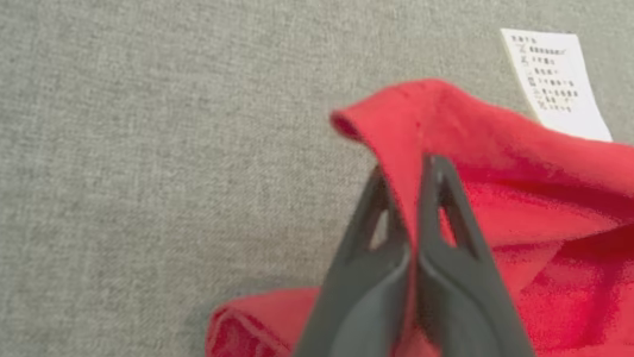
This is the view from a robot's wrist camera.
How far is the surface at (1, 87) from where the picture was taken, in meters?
The surface at (1, 87) lies at roughly 0.160 m from the camera.
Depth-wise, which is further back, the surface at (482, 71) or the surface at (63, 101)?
Of the surface at (482, 71) and the surface at (63, 101), the camera is farther from the surface at (482, 71).
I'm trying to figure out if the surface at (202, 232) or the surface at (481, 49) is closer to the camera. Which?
Between the surface at (481, 49) and the surface at (202, 232), the nearer to the camera turns out to be the surface at (202, 232).
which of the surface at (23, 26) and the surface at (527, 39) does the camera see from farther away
Ranking the surface at (23, 26) and the surface at (527, 39) by depth, the farther comes out as the surface at (527, 39).
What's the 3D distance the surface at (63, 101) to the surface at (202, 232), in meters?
The distance separating the surface at (63, 101) and the surface at (202, 232) is roughly 0.052 m.
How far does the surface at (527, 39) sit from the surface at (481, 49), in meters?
The distance from the surface at (481, 49) to the surface at (527, 39) is 0.034 m.
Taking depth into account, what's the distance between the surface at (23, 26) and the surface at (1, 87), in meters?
The surface at (1, 87) lies at a distance from the surface at (23, 26) of about 0.021 m.
